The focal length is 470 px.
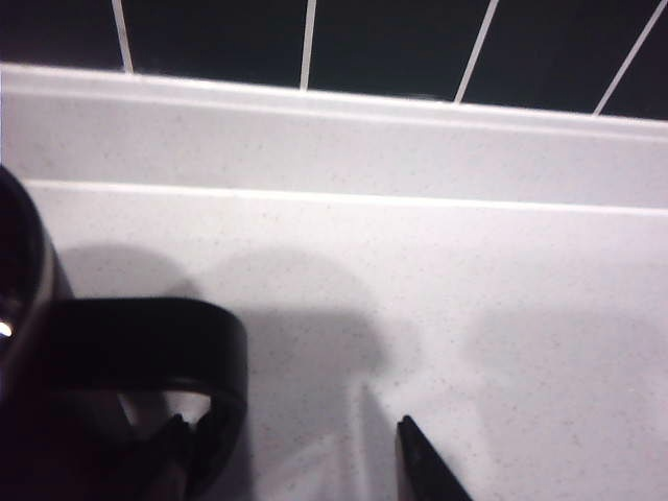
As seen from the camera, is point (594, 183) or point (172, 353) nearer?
point (172, 353)

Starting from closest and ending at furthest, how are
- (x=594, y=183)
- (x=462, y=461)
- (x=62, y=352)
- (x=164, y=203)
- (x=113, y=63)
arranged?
1. (x=62, y=352)
2. (x=462, y=461)
3. (x=113, y=63)
4. (x=164, y=203)
5. (x=594, y=183)

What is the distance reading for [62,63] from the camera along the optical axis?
20.2 cm

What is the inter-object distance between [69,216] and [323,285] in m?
0.123

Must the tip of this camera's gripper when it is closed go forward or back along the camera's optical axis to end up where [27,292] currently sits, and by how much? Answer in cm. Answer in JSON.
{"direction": "back", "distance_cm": 1.9}

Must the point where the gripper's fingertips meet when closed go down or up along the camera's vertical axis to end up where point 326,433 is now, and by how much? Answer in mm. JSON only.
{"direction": "down", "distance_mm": 31}

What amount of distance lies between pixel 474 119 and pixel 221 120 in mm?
123

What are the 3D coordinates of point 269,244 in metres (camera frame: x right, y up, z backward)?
(-0.034, 0.002, -0.232)

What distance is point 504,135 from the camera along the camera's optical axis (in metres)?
0.241

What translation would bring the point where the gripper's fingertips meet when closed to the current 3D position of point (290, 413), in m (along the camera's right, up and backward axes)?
(-0.010, -0.025, -0.083)

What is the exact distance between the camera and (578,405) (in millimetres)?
199

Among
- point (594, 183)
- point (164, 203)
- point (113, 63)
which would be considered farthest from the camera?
point (594, 183)

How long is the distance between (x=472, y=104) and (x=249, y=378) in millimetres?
170

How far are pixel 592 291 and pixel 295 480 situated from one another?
17.4 centimetres

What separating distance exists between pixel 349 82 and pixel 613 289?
0.171m

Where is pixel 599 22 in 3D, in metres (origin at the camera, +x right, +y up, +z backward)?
(0.117, 0.102, -0.213)

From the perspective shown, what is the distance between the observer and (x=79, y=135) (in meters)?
0.216

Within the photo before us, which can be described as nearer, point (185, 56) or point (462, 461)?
point (462, 461)

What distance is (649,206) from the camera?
292mm

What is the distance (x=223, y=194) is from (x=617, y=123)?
0.696ft

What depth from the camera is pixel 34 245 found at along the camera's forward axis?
0.083 metres

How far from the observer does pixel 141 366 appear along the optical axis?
0.268 ft

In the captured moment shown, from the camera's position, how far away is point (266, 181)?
247 millimetres

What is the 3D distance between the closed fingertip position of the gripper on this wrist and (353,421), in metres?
0.090

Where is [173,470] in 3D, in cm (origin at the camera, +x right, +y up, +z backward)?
(-3.0, -4.0, -8.7)

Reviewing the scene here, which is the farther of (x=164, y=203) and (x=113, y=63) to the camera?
(x=164, y=203)

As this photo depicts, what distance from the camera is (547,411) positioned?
19.5cm
